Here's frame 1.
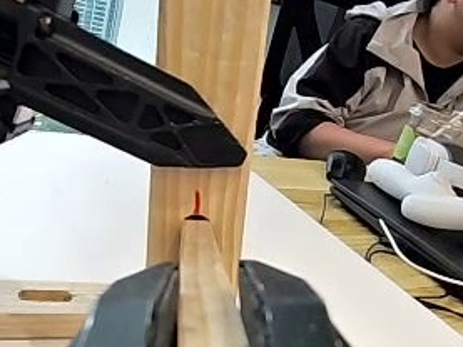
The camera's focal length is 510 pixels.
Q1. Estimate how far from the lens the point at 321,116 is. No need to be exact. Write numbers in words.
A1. One thousand one hundred eleven millimetres

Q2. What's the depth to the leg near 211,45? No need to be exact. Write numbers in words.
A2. One hundred seventy-one millimetres

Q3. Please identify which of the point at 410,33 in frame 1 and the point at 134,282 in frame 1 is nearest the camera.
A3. The point at 134,282 in frame 1

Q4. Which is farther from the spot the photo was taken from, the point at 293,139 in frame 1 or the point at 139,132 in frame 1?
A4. The point at 293,139 in frame 1

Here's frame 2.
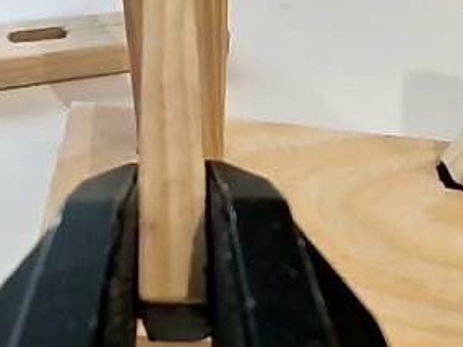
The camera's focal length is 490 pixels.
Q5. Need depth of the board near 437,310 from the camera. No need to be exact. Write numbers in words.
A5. One hundred eighty-seven millimetres

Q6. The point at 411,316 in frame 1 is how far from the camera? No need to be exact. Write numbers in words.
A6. Four hundred forty-two millimetres

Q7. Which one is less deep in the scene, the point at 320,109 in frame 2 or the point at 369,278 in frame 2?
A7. The point at 369,278 in frame 2

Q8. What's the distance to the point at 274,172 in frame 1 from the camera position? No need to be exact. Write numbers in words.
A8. Seven hundred thirteen millimetres

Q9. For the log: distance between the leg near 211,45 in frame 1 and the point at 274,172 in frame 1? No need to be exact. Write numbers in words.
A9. Five hundred forty-seven millimetres

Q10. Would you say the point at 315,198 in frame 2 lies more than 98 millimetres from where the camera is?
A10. Yes

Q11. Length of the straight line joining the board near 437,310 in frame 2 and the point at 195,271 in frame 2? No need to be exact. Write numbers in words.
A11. One hundred thirty-seven millimetres

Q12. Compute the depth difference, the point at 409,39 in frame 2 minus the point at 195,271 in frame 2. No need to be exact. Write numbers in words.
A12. Two hundred eighty-five millimetres

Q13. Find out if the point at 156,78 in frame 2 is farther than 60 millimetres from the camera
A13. Yes

